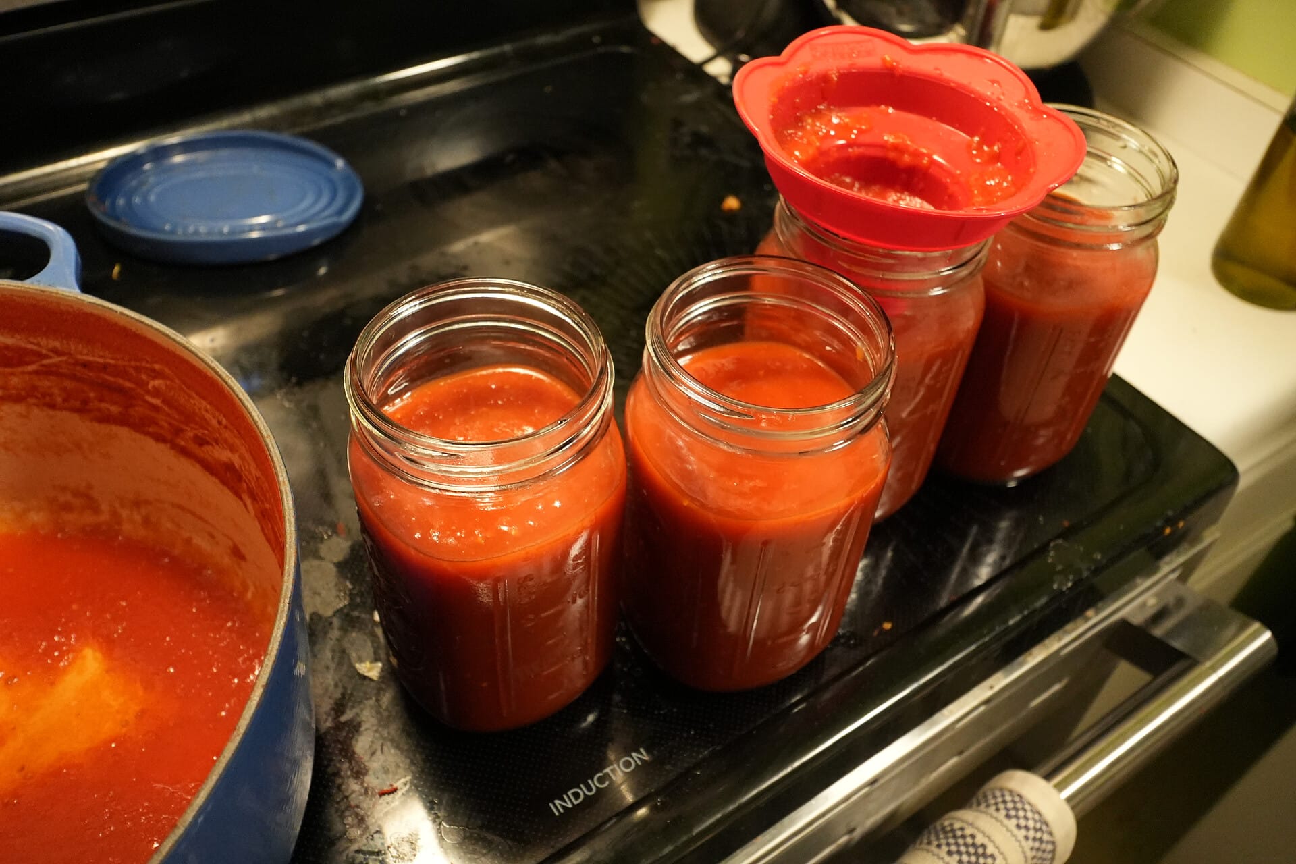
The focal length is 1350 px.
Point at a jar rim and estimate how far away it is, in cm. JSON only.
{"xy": [478, 448], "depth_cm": 41.6}
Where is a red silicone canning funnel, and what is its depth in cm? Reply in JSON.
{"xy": [905, 138], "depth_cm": 50.5}
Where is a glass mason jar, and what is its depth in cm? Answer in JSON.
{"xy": [489, 496], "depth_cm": 43.3}
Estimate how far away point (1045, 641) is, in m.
0.570
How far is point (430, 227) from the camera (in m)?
0.730
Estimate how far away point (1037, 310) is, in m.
0.537
